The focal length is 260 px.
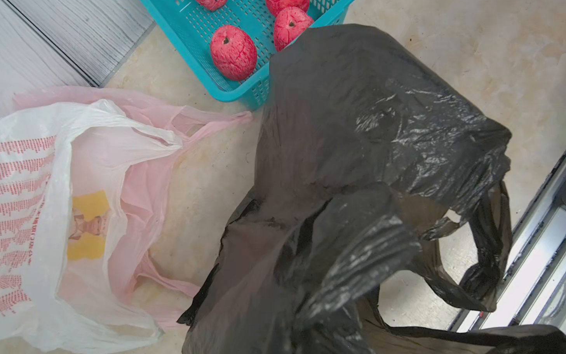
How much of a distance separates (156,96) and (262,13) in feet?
0.791

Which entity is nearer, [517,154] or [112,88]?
[517,154]

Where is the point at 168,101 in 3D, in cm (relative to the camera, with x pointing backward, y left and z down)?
(-46.7, 20.7, -12.9)

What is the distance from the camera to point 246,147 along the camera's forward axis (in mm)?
422

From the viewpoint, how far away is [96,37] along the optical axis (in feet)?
1.572

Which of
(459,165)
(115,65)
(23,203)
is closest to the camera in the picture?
(459,165)

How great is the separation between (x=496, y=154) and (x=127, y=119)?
1.295 feet

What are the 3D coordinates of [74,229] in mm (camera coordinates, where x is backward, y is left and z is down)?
(-374, 300, 71)

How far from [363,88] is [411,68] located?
0.032 meters

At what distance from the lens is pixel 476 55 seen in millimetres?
390

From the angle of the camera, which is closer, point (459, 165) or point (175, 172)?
point (459, 165)

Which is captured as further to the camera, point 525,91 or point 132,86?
point 132,86

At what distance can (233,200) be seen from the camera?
15.97 inches

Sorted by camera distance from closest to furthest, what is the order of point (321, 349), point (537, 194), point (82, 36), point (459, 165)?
point (321, 349) < point (459, 165) < point (537, 194) < point (82, 36)

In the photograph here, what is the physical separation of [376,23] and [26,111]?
1.697ft

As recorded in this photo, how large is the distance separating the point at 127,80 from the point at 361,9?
1.469 feet

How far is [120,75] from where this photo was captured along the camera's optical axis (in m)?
0.499

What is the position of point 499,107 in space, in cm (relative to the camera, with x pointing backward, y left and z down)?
(-37.0, -30.6, -9.4)

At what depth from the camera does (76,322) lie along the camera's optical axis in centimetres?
27.3

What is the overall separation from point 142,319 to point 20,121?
0.274m

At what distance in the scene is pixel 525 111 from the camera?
363mm

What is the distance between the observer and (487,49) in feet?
1.277

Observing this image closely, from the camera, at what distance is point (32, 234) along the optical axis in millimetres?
290
